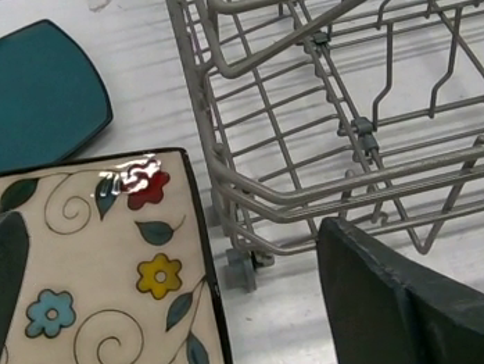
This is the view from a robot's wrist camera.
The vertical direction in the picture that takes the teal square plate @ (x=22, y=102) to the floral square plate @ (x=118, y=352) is down.
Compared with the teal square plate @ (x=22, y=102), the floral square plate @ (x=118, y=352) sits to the right in the photo.
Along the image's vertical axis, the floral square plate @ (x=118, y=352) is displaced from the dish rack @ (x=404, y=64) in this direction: down.
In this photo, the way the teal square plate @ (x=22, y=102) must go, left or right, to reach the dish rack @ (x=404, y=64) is right.
